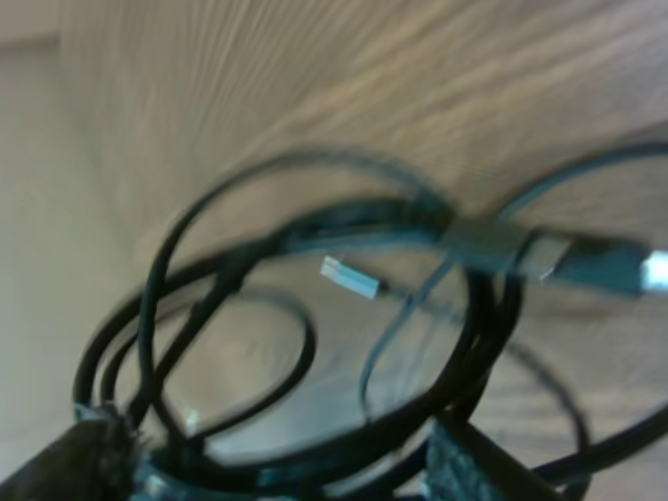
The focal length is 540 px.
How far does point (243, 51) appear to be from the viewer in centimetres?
35.1

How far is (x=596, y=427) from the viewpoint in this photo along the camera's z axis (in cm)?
22.2

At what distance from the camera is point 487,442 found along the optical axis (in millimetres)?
81

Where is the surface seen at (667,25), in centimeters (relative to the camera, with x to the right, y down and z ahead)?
(9.1, -6.2, 15.4)

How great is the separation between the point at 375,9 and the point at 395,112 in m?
0.05

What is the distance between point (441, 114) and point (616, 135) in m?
0.07

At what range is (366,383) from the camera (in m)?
0.36

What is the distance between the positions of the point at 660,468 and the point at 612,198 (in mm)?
102

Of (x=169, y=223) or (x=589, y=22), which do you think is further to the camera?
(x=169, y=223)

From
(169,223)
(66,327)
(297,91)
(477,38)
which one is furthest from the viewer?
(66,327)

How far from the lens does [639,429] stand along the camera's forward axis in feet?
0.67

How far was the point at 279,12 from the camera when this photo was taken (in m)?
0.30

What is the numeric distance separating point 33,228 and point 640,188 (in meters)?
0.93

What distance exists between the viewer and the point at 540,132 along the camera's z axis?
0.20m

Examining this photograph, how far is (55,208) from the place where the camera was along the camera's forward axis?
897 mm

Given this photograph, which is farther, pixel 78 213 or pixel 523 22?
pixel 78 213

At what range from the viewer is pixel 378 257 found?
0.999 feet

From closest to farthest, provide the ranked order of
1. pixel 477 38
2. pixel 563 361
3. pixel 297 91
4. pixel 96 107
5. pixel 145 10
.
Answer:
pixel 477 38 → pixel 563 361 → pixel 297 91 → pixel 145 10 → pixel 96 107

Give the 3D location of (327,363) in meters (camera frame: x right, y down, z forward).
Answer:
(-0.006, 0.085, 0.405)

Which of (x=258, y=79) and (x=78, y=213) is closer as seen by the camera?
(x=258, y=79)

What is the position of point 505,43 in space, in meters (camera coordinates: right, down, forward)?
(0.061, -0.074, 0.195)

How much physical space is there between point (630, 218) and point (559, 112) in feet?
0.14

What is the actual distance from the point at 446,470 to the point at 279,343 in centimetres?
39.7
